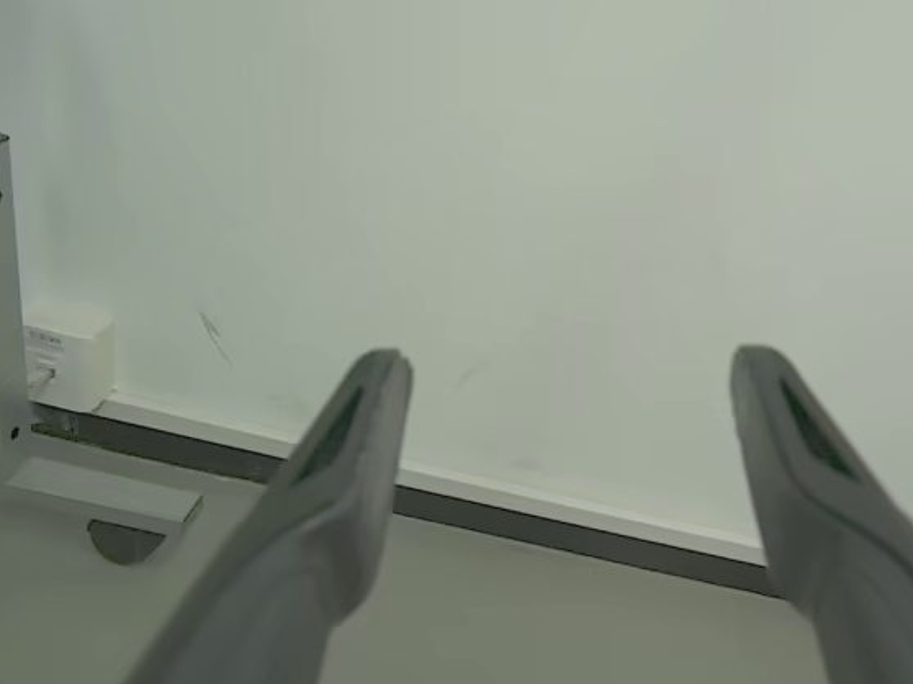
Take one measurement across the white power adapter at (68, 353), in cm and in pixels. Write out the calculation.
Real size ≈ 11.1 cm
Edge pixels: (68, 301), (68, 409)
Size in pixels = 409 - 301 = 108 px
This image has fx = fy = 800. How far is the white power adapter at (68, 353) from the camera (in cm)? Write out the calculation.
Depth = focal length · real size / size in pixels = 800 · 11.1 / 108 = 82.2 cm
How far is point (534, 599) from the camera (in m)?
0.819
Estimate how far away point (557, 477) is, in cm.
85.4
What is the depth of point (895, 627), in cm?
6.8
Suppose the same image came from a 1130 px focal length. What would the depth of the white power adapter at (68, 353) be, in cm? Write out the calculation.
Depth = focal length · real size / size in pixels = 1130 · 11.1 / 108 = 116.1 cm
